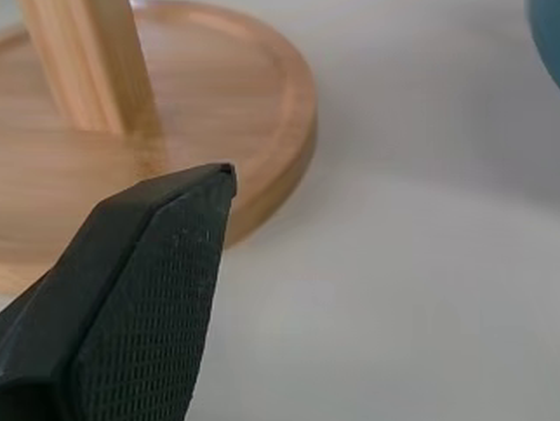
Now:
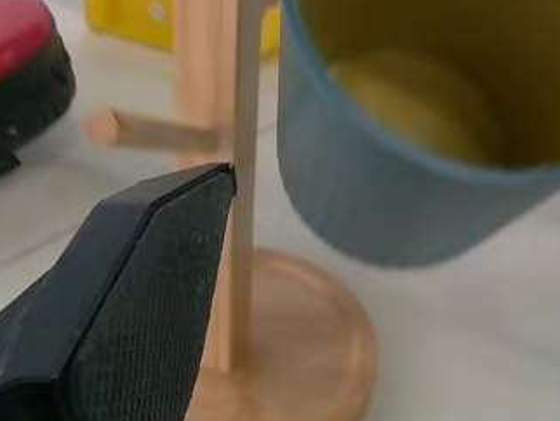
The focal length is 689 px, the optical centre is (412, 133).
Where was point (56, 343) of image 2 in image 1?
on the gripper
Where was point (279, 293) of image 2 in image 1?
[191, 45]
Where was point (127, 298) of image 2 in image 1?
on the gripper
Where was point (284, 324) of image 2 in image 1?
[197, 78]
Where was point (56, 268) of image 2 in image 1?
on the gripper
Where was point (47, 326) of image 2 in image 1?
on the gripper
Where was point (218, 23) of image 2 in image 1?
out of view
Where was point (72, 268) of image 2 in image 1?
on the gripper
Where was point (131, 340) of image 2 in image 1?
on the gripper
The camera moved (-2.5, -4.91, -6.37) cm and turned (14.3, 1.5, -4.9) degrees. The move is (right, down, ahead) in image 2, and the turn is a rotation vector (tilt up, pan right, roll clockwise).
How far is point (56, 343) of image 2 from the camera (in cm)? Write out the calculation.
Same point in image 1: it moves with the camera, so can't triangulate
Depth ≈ 5.9 cm
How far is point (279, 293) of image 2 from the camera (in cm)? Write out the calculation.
Same point in image 1: (191, 45)
Lens distortion: small
Corrected for the turn = (191, 45) rotated by (-14.3, -1.5, 4.9) degrees = (173, 198)
Parallax in x = 173 - 279 = -106 px
Pixels from centre = 173 - 412 = -239 px
Depth = (focal length · move right - pixels from centre · move ahead) / parallax = (689 · (-2.5) - (-239) · (-6.37)) / (-106) = (-1722.5 - 1522.43) / (-106) = -3244.93 / (-106) = 30.6 cm
